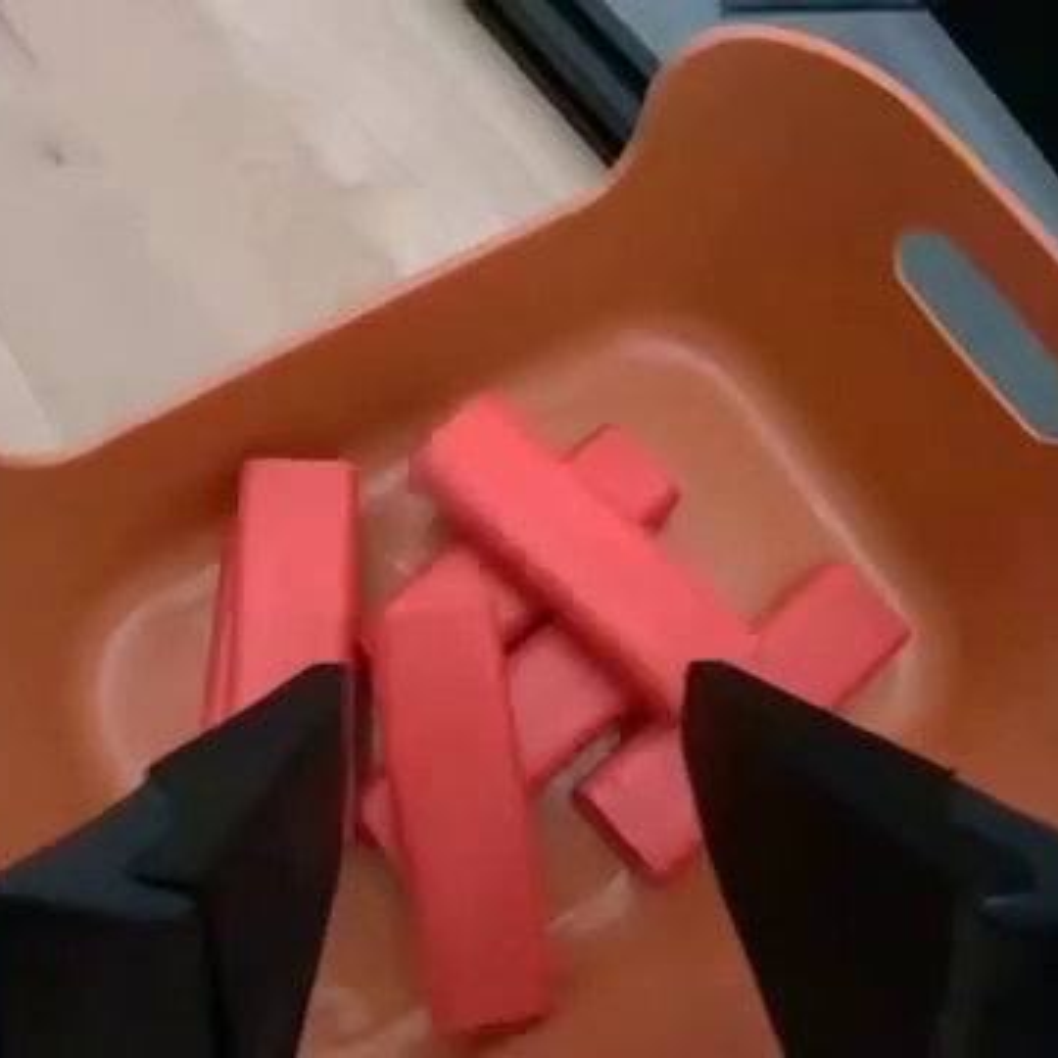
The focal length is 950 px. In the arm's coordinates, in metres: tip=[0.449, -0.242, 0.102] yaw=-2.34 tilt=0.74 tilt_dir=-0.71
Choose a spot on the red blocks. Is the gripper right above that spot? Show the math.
Red blocks: at (492, 636)
Spot straight below the gripper: (512, 775)
Offset right in the image ≈ -0.004 m
Offset up in the image ≈ 0.026 m
Image right, in the arm's axes = (cos(yaw), sin(yaw)) = (cos(-2.34), sin(-2.34)) = (-0.696, -0.718)
Image up, in the arm's axes = (-sin(yaw), cos(yaw)) = (0.718, -0.696)
Move = offset right * image right + offset up * image up = -0.004 * (-0.696, -0.718) + 0.026 * (0.718, -0.696) = (0.021, -0.015) m
New position = tip + move = (0.449, -0.242) + (0.021, -0.015) = (0.470, -0.257) m
Length of the move = sqrt(0.021^2 + (-0.015)^2) = 0.026 m
Lined up (within 0.02 m)? 0.026 >= 0.02, so no
